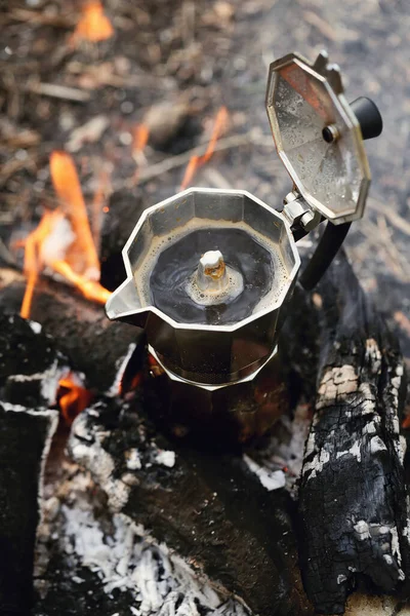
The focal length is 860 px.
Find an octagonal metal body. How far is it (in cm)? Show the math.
Location: (206, 340)
Endpoints: (204, 383), (208, 190)
Apparent size = sqrt((208 - 204)^2 + (383 - 190)^2) = 193 px
Physical size: about 10.4 cm
Depth = focal length * physical size / apparent size = 860 * 10.4 / 193 = 46.3 cm
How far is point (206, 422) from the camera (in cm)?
50.6
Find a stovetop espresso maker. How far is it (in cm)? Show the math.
Location: (248, 240)
Endpoints: (159, 363), (340, 77)
Apparent size = sqrt((340 - 159)^2 + (363 - 77)^2) = 338 px
Physical size: about 18.5 cm
Depth = focal length * physical size / apparent size = 860 * 18.5 / 338 = 47.1 cm
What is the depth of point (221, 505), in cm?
49.5
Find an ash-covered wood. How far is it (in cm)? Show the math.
Location: (195, 505)
Endpoints: (80, 417), (312, 612)
Apparent size = sqrt((312 - 80)^2 + (612 - 417)^2) = 303 px
Physical size: about 17.7 cm
Depth = focal length * physical size / apparent size = 860 * 17.7 / 303 = 50.2 cm
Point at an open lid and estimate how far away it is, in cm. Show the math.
Location: (318, 136)
Endpoints: (289, 55), (349, 220)
Apparent size = sqrt((349 - 289)^2 + (220 - 55)^2) = 176 px
Physical size: about 9.2 cm
Depth = focal length * physical size / apparent size = 860 * 9.2 / 176 = 45.0 cm
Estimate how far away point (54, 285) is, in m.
0.615
